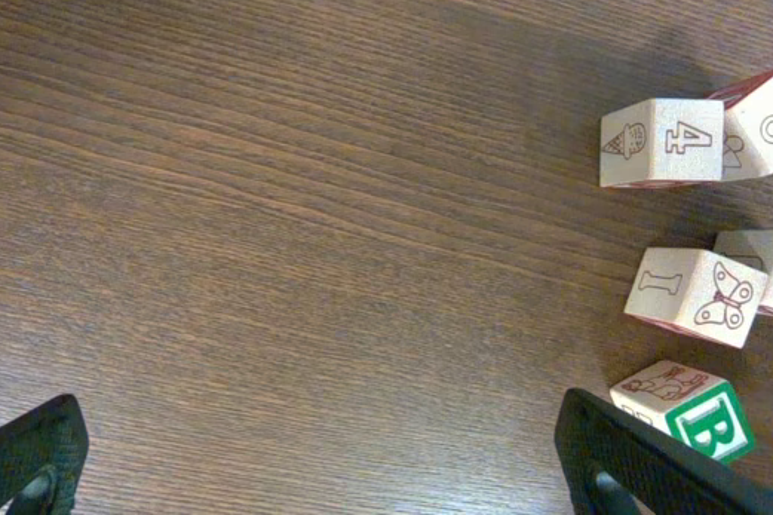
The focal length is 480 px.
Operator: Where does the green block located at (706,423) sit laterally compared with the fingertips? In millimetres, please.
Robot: Right by 146 mm.
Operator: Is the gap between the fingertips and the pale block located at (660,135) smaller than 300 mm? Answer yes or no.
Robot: Yes.
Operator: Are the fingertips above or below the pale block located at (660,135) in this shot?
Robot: Below.
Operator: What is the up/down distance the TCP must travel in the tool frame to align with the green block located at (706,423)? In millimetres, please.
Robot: Down by 67 mm.
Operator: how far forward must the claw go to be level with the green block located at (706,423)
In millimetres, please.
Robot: 63 mm.
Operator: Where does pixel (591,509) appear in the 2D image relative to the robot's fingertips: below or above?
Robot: Below.
